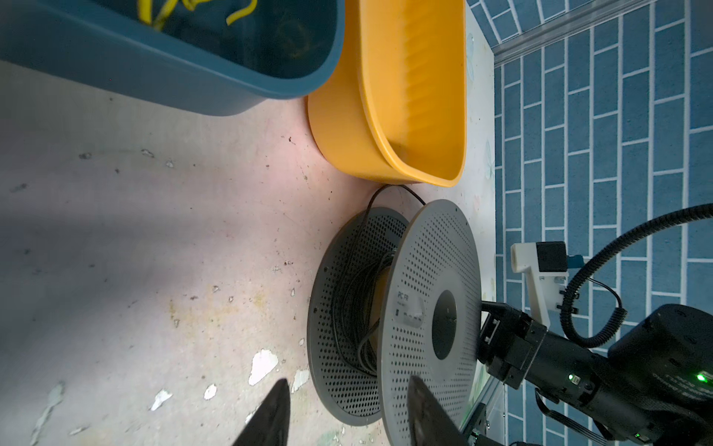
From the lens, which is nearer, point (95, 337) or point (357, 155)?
point (95, 337)

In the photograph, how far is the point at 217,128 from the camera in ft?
0.467

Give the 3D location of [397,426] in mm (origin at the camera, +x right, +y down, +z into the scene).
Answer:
(31, 104, 153)

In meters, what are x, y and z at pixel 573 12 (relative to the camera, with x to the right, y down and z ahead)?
(0.479, -0.456, 0.530)

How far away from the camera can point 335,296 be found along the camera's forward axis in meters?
0.206

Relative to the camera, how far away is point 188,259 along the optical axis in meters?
0.132

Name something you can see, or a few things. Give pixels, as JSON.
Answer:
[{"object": "cable", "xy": [358, 309]}]

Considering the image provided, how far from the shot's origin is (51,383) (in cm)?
9.8

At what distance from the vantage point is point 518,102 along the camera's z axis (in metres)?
0.627

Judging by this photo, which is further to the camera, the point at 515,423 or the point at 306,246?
the point at 515,423

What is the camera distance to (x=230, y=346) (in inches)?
5.85

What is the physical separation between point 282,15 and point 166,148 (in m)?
0.092

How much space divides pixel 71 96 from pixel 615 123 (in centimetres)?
80.4

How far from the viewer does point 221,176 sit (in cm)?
14.4

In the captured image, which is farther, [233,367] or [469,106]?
[469,106]

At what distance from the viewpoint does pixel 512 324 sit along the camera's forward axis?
0.270 meters

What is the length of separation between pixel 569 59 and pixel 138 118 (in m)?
0.811

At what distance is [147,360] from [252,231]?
0.259ft
